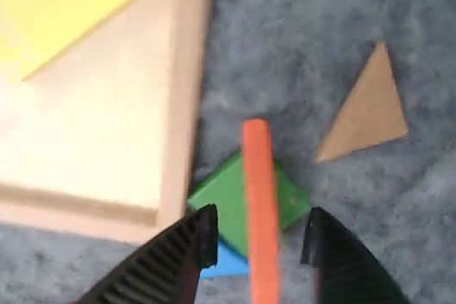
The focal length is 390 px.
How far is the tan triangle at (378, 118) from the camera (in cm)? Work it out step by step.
Real size ~ 2.6 cm
Endpoints: (345, 99), (406, 134)
Apparent size = sqrt((406 - 345)**2 + (134 - 99)**2) = 70 px
Depth = focal length * real size / apparent size = 390 * 2.6 / 70 = 14.5 cm
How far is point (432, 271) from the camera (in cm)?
17.0
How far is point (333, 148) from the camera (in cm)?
14.8
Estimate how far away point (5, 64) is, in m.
0.14
